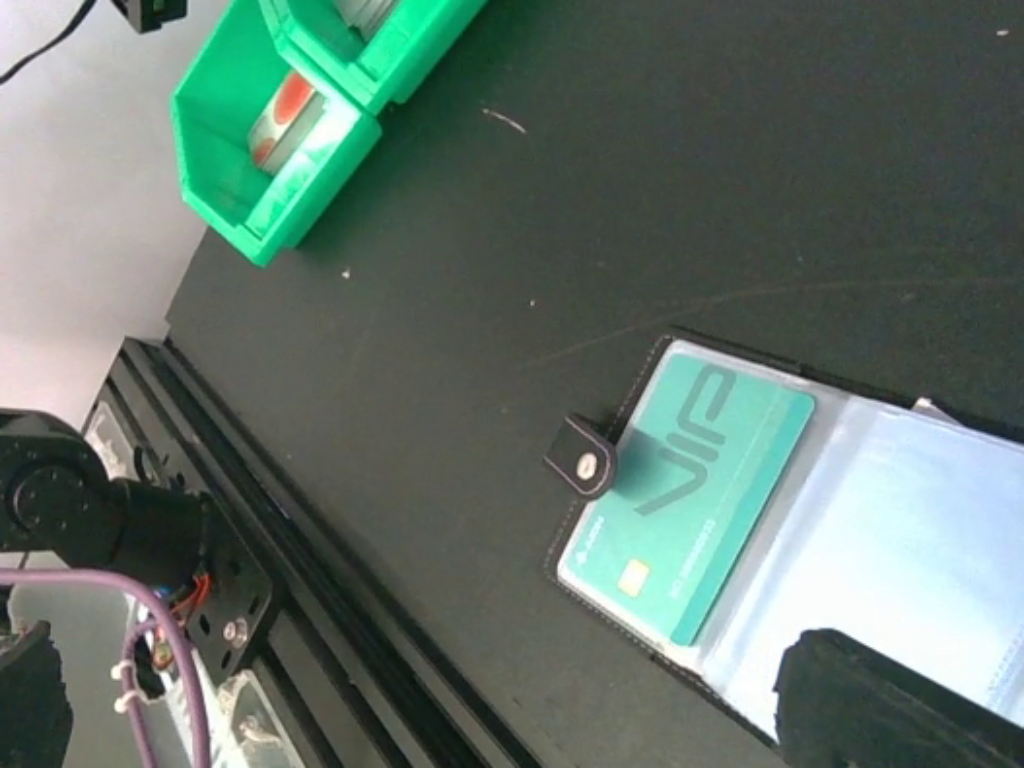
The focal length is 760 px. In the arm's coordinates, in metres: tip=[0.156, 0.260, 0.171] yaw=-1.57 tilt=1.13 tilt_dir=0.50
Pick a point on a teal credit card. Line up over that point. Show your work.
Teal credit card: at (690, 492)
Spot straight below the gripper: (868, 730)
Offset right in the image ≈ -0.032 m
Offset up in the image ≈ 0.072 m
Image right, in the arm's axes = (cos(yaw), sin(yaw)) = (cos(-1.57), sin(-1.57)) = (0.001, -1.000)
Image up, in the arm's axes = (-sin(yaw), cos(yaw)) = (1.000, 0.001)
Move = offset right · image right + offset up · image up = -0.032 · (0.001, -1.000) + 0.072 · (1.000, 0.001) = (0.072, 0.032) m
Goal = tip + move = (0.156, 0.260) + (0.072, 0.032) = (0.228, 0.292) m
Length of the move = √(0.072² + 0.032²) = 0.079 m
Lined up to begin with (within 0.02 m)? 0.079 ≥ 0.02, so no
